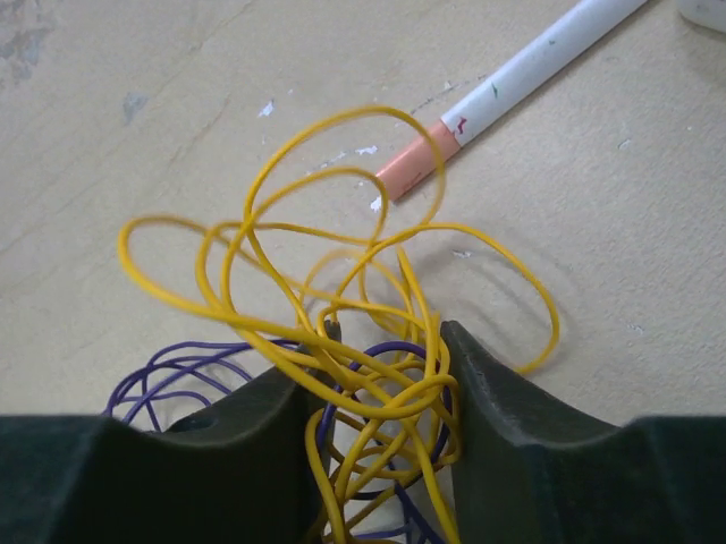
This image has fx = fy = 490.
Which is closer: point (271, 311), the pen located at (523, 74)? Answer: The pen located at (523, 74)
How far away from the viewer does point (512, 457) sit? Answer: Approx. 0.059 metres
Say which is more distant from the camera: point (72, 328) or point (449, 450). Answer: Point (72, 328)
